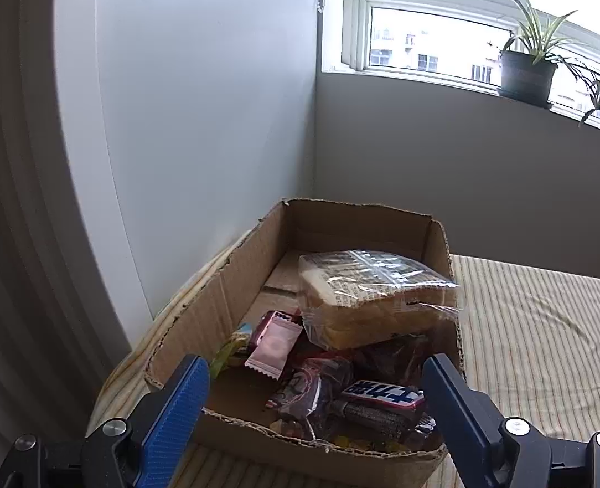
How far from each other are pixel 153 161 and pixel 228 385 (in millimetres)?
179

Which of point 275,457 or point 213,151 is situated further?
point 213,151

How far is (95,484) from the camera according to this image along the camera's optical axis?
0.05 metres

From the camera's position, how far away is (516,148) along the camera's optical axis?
65.1cm

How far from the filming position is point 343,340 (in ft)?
0.63

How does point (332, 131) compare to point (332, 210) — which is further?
point (332, 131)

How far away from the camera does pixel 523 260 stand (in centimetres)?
76.7

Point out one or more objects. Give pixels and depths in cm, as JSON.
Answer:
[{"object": "shallow cardboard box", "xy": [322, 453], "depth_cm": 12.8}, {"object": "pink wrapper", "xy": [274, 350], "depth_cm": 20.6}, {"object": "potted plant", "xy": [526, 70], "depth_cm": 57.0}, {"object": "blue-and-white bar", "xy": [383, 392], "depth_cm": 17.5}, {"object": "white panel wall", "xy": [190, 120], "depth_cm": 28.9}]

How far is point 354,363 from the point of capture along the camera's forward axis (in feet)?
0.69

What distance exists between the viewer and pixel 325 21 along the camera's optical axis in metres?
0.67

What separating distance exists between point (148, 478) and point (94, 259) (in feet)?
0.54

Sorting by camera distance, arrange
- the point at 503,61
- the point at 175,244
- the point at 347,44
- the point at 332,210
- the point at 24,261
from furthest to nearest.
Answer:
the point at 347,44
the point at 503,61
the point at 332,210
the point at 175,244
the point at 24,261

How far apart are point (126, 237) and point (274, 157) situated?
35.2 centimetres

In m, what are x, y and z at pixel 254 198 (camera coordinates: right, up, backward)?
(-0.065, 0.065, -0.478)

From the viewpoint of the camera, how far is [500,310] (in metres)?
0.29

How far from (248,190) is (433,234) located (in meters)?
0.25

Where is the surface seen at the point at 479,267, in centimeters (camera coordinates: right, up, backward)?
(20.9, -2.5, -35.9)

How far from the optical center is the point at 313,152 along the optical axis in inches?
30.27
